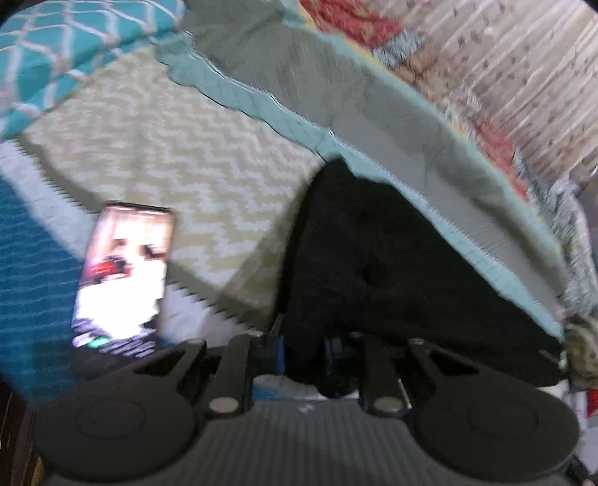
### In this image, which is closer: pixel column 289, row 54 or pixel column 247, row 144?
pixel column 247, row 144

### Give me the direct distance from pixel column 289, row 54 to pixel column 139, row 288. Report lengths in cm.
about 54 centimetres

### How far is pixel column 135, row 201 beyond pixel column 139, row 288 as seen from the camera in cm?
about 4 centimetres

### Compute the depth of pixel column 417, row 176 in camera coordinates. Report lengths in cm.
about 52 centimetres

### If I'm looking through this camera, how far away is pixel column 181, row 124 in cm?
about 32 centimetres

